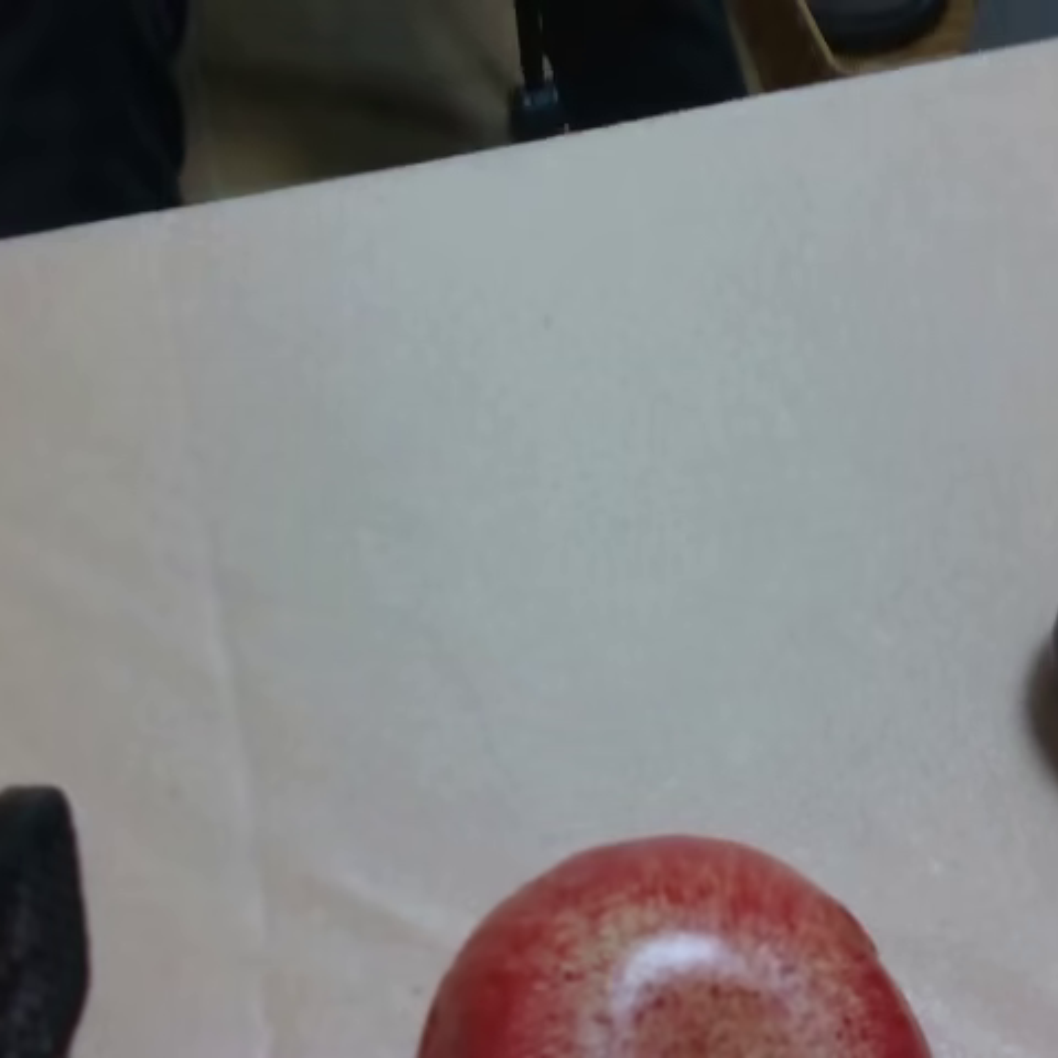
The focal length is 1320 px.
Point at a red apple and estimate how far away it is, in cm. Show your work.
Position in the image: (662, 946)
Edges: (466, 947), (873, 947)
Apparent size = 873 - 466 = 407 px
Actual size ~ 5.5 cm
Depth = focal length * actual size / apparent size = 1320 * 5.5 / 407 = 17.8 cm
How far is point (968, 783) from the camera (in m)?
0.255
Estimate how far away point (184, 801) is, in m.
0.247
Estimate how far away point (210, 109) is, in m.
1.150
